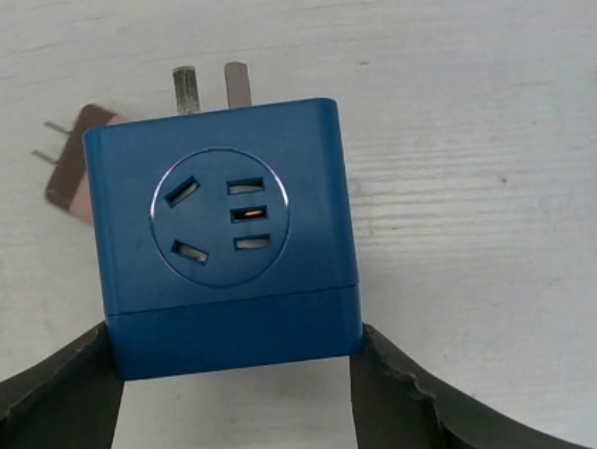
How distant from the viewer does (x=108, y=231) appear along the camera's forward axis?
0.123 meters

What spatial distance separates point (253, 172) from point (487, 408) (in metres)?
0.068

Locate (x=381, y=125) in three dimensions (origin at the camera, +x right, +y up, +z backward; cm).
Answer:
(3.1, 3.8, -21.9)

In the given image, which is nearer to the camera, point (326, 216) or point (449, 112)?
point (326, 216)

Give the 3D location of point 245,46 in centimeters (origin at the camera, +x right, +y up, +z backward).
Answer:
(-2.1, 7.0, -22.5)

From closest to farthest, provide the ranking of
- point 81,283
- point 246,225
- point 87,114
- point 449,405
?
1. point 449,405
2. point 246,225
3. point 87,114
4. point 81,283

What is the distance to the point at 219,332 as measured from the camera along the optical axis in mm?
123

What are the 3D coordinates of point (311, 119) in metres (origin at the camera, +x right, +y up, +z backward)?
(0.003, 0.023, -0.128)

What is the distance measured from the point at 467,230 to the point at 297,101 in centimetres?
10.9

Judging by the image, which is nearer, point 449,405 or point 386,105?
point 449,405

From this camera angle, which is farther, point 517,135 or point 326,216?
point 517,135

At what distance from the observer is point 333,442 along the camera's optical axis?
0.690 feet

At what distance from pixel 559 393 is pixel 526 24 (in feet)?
0.450

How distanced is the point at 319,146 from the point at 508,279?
117 mm

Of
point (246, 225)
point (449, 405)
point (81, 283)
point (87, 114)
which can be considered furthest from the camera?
point (81, 283)

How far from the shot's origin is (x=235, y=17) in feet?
0.743

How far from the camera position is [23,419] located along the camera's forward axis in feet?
0.263

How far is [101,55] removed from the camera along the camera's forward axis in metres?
0.230

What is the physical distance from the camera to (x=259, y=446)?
21.2 centimetres

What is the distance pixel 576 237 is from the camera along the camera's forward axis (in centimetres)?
21.0

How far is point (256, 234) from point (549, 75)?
0.148 metres

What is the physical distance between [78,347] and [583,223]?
0.594ft

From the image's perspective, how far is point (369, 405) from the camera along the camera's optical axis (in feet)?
0.401
